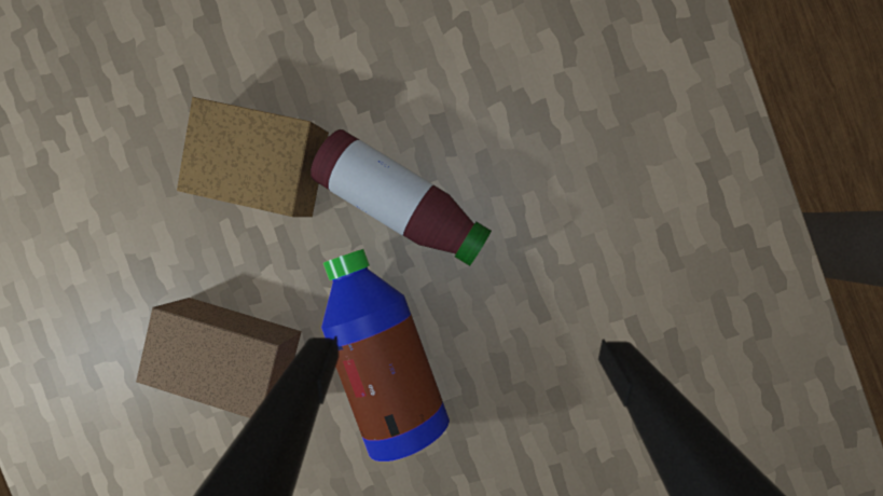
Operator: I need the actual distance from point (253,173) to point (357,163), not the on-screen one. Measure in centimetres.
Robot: 7.5
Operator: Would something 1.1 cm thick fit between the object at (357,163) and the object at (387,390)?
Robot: yes
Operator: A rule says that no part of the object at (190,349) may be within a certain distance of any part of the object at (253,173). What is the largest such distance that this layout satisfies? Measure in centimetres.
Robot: 8.5
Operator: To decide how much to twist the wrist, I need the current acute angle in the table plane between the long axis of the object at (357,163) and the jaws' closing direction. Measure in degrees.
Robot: 30
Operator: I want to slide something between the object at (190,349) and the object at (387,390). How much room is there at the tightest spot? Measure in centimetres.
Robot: 3.3
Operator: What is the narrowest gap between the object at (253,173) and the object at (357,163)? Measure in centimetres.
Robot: 0.5
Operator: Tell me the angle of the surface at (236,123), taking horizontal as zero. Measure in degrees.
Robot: 0
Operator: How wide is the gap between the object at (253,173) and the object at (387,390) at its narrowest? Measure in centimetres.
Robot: 3.8
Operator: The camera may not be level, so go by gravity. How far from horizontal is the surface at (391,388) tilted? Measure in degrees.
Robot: 18
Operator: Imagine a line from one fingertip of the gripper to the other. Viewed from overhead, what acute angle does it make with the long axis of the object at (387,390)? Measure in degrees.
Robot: 69
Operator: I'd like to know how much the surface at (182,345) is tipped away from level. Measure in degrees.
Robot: 0
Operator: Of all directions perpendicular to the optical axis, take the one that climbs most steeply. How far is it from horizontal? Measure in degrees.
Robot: 6
